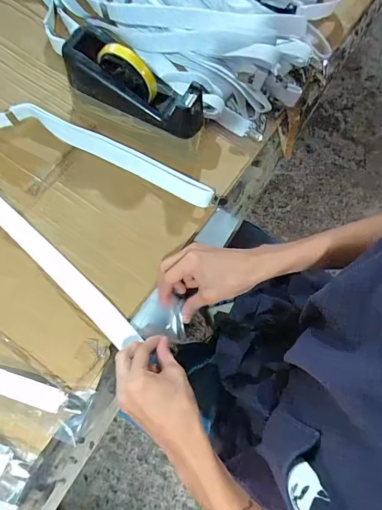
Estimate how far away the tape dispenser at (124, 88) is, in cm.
45.0
